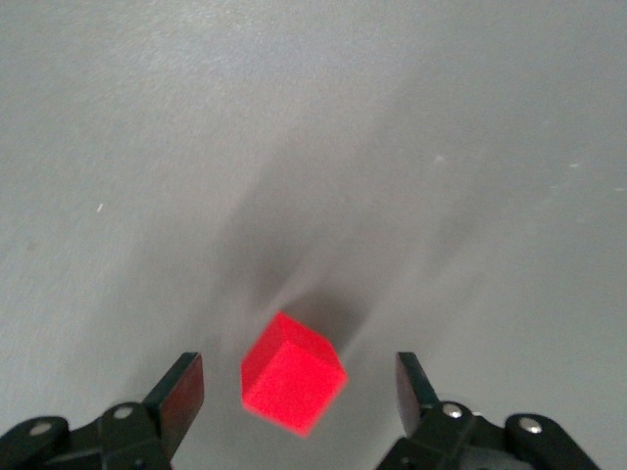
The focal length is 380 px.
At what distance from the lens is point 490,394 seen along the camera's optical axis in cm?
24.0

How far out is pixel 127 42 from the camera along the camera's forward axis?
0.524ft

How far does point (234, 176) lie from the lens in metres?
0.181

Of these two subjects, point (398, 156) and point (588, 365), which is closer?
point (398, 156)

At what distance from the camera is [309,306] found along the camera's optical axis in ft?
0.662

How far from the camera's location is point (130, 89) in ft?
0.537

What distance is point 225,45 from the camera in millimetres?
168

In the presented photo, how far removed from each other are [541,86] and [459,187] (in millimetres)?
70

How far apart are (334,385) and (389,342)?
0.061m

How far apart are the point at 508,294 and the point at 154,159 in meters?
0.211

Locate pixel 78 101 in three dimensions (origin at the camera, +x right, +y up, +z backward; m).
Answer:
(-0.101, 0.058, -0.160)

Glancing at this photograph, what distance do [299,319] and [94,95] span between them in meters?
0.142

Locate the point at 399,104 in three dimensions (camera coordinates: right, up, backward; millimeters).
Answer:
(42, 67, -191)

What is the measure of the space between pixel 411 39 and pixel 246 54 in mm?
81

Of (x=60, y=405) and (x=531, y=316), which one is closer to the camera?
(x=60, y=405)

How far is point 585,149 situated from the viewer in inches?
8.64

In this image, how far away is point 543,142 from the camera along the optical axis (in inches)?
8.37

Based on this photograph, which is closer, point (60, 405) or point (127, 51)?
point (127, 51)

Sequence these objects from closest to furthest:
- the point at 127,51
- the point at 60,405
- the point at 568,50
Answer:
the point at 127,51, the point at 60,405, the point at 568,50

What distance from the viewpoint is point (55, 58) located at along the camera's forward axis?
0.155m

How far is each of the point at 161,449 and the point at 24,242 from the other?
0.434 feet

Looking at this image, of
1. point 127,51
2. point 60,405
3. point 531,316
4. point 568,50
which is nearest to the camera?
point 127,51

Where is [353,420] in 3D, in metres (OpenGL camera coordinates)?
(0.022, -0.108, -0.222)
